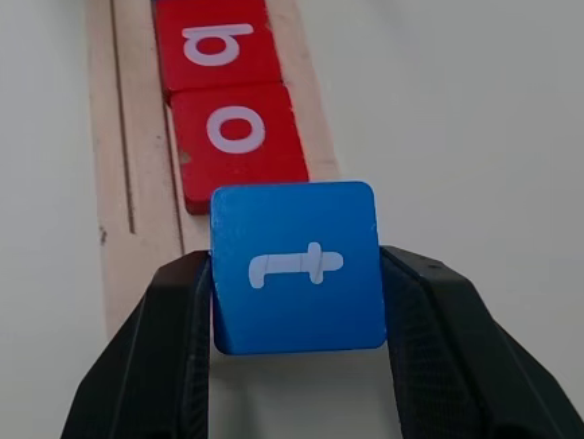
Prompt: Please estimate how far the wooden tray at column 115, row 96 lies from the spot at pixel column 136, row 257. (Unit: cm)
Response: 4.4 cm

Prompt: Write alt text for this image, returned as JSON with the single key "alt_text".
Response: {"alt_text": "Black gripper fingers holding a blue letter block beside red letter tiles in a wooden holder"}

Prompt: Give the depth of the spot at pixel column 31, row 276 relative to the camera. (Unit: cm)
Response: 11.4 cm

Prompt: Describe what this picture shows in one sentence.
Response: A dark gripper holds a blue block with a white letter on it, next to a light wooden holder with red lettered tiles, over a pale surface.

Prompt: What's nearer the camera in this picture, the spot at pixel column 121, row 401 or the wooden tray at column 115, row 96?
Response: The spot at pixel column 121, row 401

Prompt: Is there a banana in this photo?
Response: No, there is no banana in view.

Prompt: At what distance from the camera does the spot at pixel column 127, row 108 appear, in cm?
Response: 13.0 cm

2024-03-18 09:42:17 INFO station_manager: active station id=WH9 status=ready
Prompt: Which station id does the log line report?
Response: WH9

